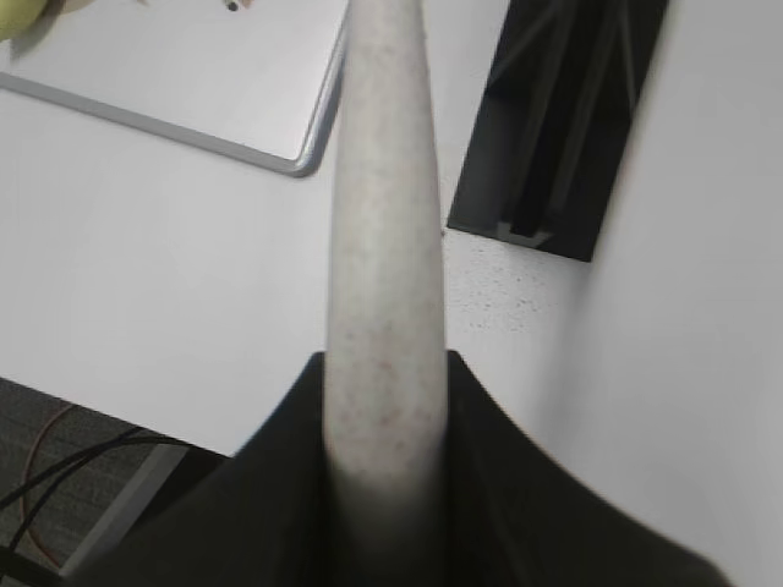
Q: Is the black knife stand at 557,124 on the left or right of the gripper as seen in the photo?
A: right
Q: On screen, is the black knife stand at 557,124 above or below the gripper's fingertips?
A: above
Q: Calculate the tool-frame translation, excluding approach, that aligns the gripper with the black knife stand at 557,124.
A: 0.061 metres right and 0.033 metres up
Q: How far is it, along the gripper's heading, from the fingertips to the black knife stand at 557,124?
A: ~0.109 metres
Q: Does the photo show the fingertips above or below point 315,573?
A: above
